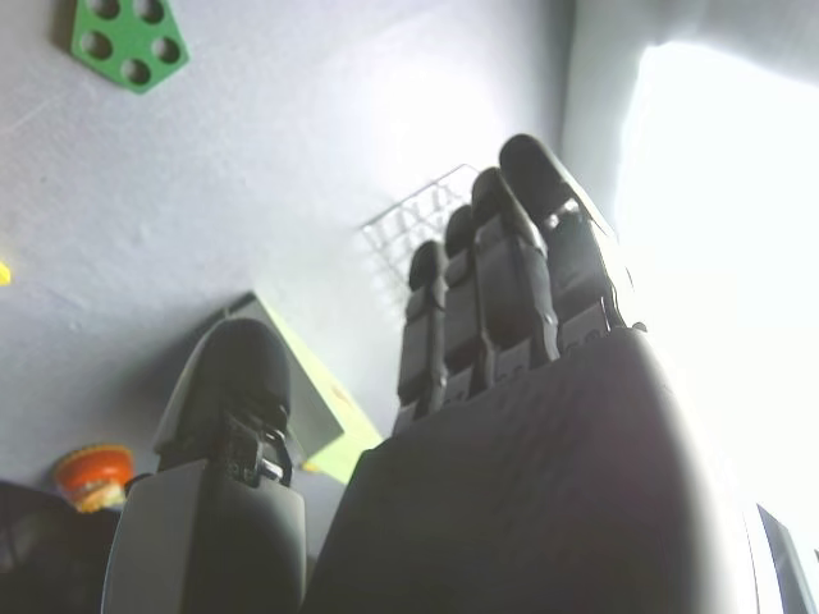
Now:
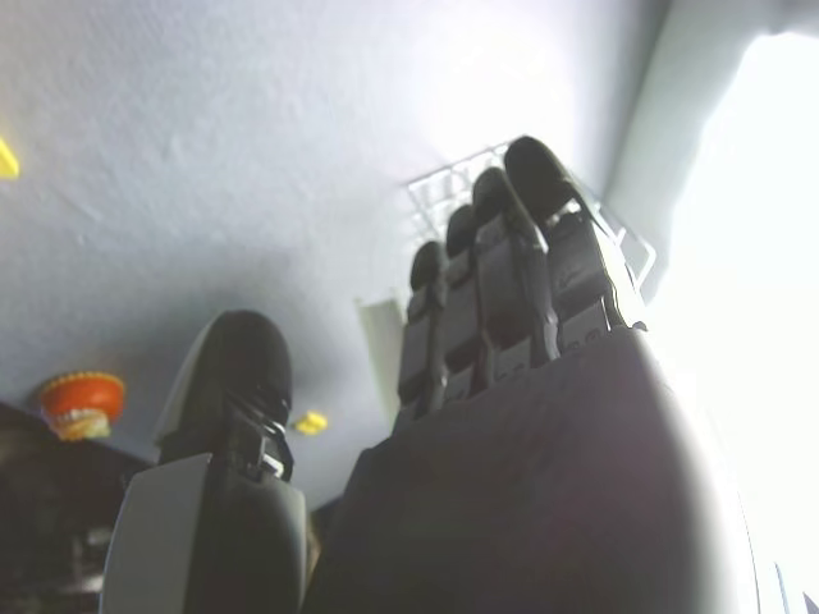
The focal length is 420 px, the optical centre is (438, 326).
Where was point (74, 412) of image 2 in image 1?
[89, 485]
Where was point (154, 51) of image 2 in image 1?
[113, 157]
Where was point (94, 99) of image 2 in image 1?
[67, 206]
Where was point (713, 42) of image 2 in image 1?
[615, 56]
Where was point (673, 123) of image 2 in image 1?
[599, 130]
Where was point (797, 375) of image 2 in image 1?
[760, 341]
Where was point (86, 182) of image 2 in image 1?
[70, 276]
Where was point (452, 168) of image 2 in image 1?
[401, 205]
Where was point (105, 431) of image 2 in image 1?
[120, 499]
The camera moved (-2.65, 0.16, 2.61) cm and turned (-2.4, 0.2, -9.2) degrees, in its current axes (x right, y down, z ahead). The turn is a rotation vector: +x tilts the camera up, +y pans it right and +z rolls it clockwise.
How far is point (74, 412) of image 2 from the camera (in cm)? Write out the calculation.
Match in image 1: (89, 485)
Lens distortion: small
Without the rotation = (89, 485) rotated by (2.4, -0.2, 9.2) degrees = (71, 409)
Shift in x = 71 − 74 = -3 px, too small to triangulate
Depth ≈ 31.0 cm
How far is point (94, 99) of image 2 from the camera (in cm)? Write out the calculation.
Match in image 1: (67, 206)
Lens distortion: small
Without the rotation = (67, 206) rotated by (2.4, -0.2, 9.2) degrees = (84, 127)
Shift in y = 127 − 99 = 28 px
Pixels from centre = 127 − 326 = -199 px
Depth = (focal length × move down − pixels from centre × move ahead) ÷ shift = (420 × 0.16 − (-199) × 2.61) ÷ 28 = (67.2 − (-519.39)) ÷ 28 = 586.59 ÷ 28 = 20.9 cm
